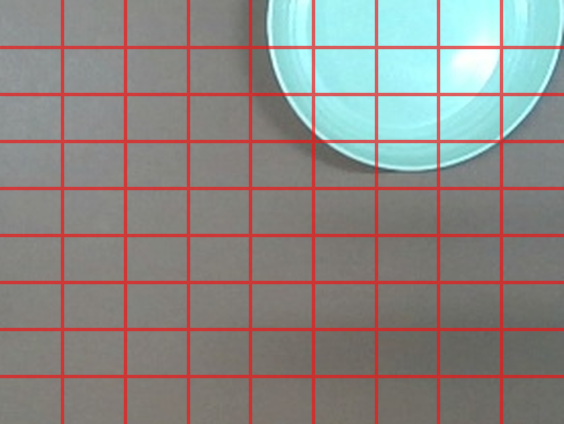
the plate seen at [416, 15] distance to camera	0.569 metres
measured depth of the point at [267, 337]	0.581 metres
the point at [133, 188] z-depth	0.562 metres
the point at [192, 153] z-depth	0.565 metres
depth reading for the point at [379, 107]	0.571 metres
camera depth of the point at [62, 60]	0.550 metres
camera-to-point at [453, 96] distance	0.576 metres
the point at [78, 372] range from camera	0.568 metres
